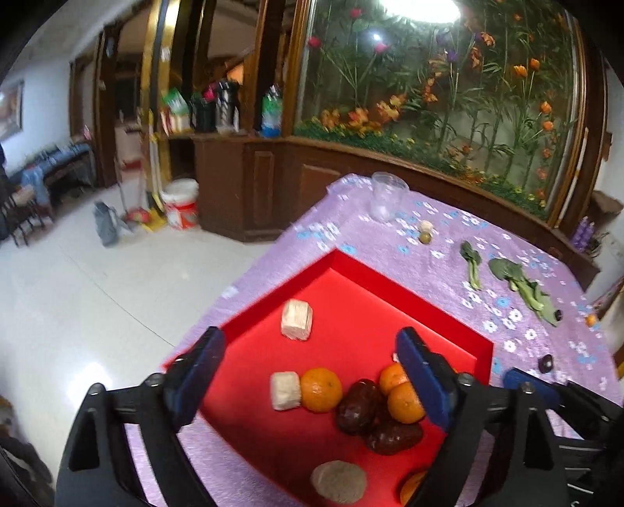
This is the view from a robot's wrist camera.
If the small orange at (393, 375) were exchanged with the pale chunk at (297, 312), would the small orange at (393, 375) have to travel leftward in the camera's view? Yes.
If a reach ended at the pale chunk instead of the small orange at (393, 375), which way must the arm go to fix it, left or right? Right.
